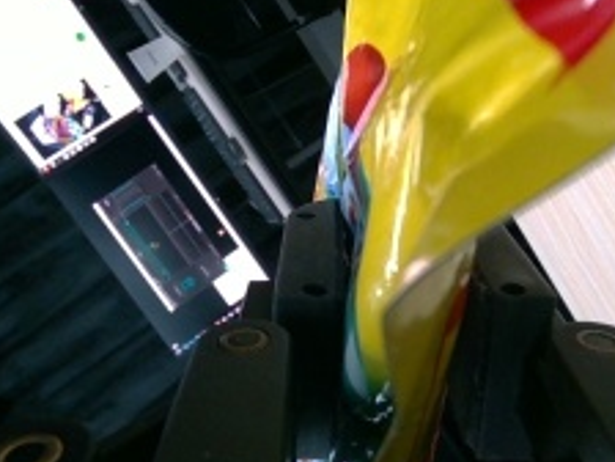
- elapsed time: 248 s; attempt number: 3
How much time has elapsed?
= 248 seconds have elapsed.
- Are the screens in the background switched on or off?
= The screens are on and showing images.
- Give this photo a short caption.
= Gripper holding a shiny yellow packet
- I'm trying to tell which is farther from the camera, the yellow pouch at pixel 481,75 or the spot at pixel 91,287.
= spot at pixel 91,287
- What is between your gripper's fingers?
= A shiny, mostly yellow plastic packet is between your gripper's fingers.
